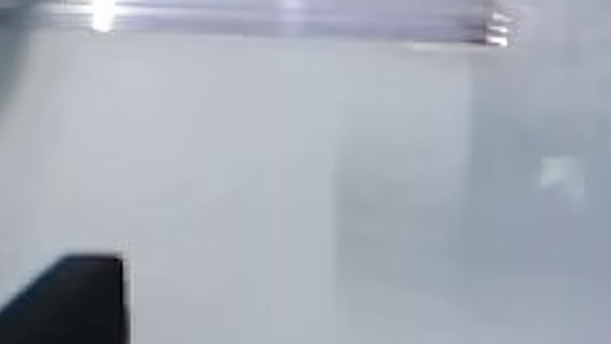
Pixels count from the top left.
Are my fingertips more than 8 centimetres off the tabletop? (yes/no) Yes
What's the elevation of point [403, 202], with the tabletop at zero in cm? 0.0
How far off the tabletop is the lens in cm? 27.9
